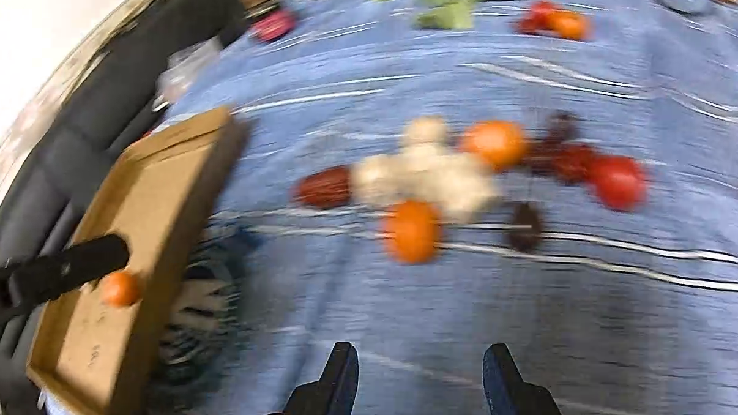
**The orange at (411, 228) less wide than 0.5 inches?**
no

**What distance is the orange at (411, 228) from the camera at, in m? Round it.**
0.19 metres, roughly.

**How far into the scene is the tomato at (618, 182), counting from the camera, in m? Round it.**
It's about 0.17 metres away.

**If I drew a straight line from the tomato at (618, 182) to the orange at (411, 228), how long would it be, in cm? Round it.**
Around 11 centimetres.

